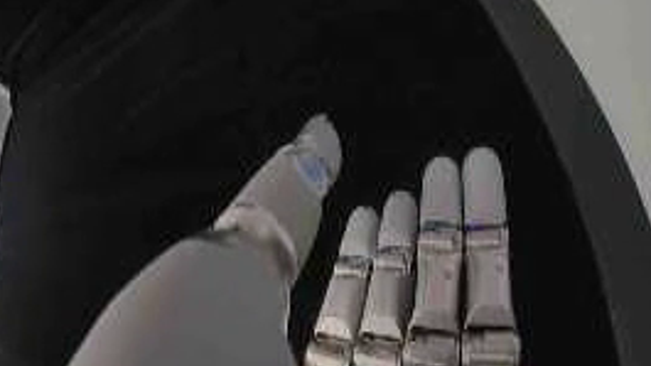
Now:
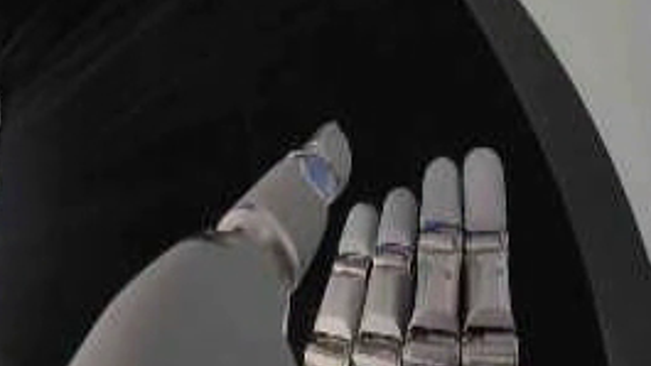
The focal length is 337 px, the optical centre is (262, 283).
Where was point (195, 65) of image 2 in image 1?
[206, 59]
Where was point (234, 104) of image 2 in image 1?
[245, 98]
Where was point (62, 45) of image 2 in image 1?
[74, 40]
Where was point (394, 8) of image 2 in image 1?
[403, 5]
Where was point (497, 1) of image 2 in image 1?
out of view
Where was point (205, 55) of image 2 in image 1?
[216, 50]
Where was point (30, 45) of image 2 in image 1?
[42, 40]
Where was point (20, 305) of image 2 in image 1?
[29, 296]
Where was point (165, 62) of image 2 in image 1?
[177, 57]
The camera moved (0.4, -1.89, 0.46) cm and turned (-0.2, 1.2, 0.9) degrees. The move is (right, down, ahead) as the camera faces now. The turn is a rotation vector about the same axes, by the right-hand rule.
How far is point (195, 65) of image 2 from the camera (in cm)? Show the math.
Match in image 1: (206, 59)
Lens distortion: too large to triangulate
Depth ~ 93.1 cm
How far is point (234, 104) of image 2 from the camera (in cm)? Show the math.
Match in image 1: (245, 98)
Lens distortion: too large to triangulate
Depth ~ 83.5 cm
